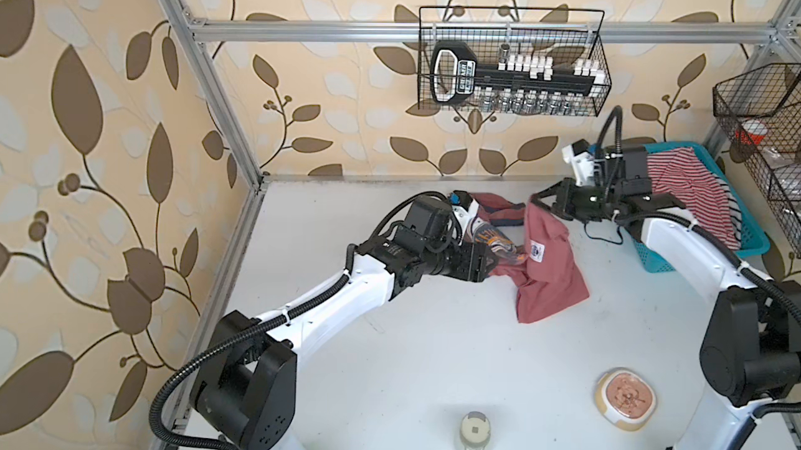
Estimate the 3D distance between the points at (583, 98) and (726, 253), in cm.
42.6
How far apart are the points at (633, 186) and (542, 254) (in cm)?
25.9
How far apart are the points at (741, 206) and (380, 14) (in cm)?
89.3
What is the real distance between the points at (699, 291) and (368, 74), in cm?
79.1
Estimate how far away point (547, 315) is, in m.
0.972
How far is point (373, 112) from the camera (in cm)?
110.0
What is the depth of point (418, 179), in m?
1.236
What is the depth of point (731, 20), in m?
0.931
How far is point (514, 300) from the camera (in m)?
0.992
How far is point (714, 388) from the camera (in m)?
0.534
